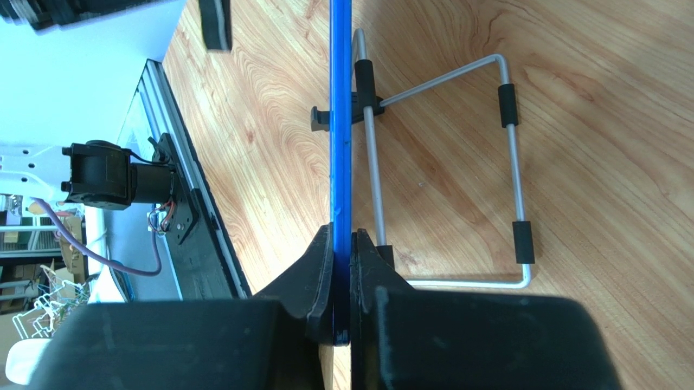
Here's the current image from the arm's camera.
Please tell me the depth of the surface at (94, 154) as seen from the camera.
Answer: 46.2 centimetres
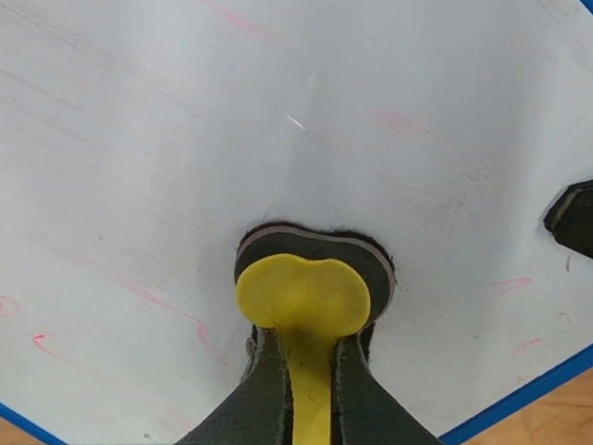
Please tell me the depth of the surface at (533, 186) as seen from the camera.
Answer: 12.9 centimetres
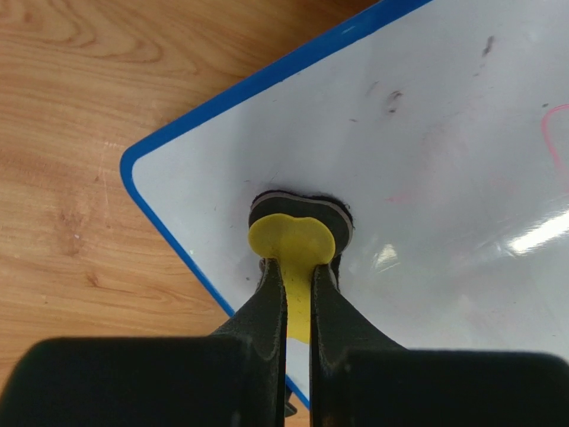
Please tell me the depth of the surface at (170, 300) as seen from the camera.
Answer: 22.8 centimetres
